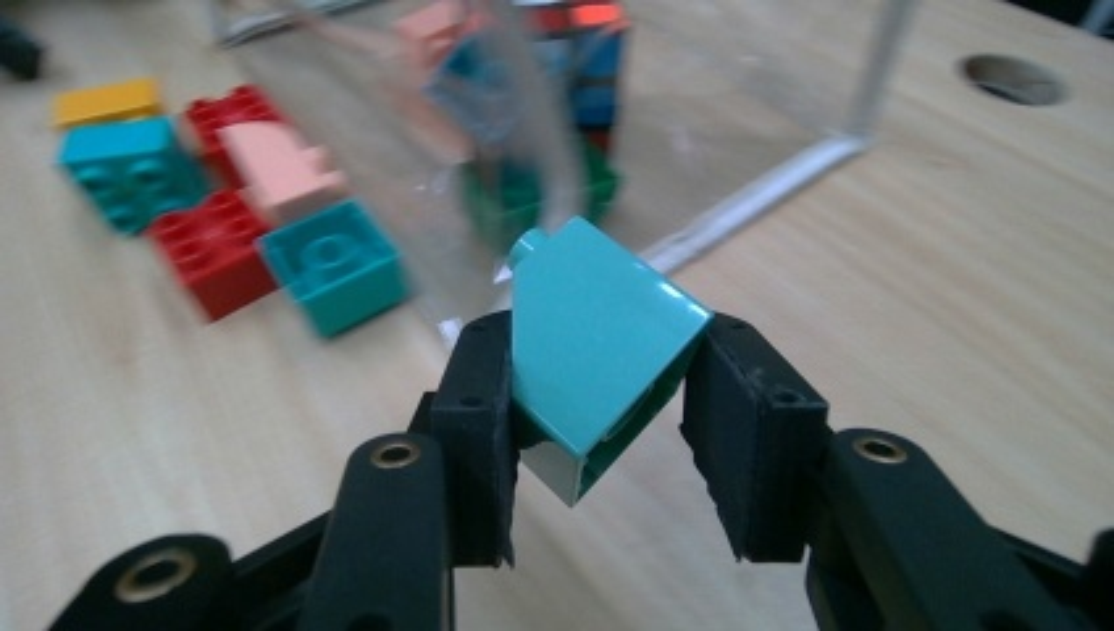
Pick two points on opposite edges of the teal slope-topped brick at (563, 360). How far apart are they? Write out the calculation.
Real size ≈ 2.7 cm
Edge pixels: (521, 417), (639, 259)
Size in pixels = √((639 − 521)² + (417 − 259)²) = 197 px
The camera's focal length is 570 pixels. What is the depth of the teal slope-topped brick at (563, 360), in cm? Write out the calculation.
Distance = focal length × real size ÷ size in pixels = 570 × 2.7 ÷ 197 = 7.8 cm
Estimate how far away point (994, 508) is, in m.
0.15
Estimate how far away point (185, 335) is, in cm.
17.7
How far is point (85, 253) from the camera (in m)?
0.20
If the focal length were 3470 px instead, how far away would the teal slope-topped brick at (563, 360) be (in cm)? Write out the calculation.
Distance = focal length × real size ÷ size in pixels = 3470 × 2.7 ÷ 197 = 47.6 cm
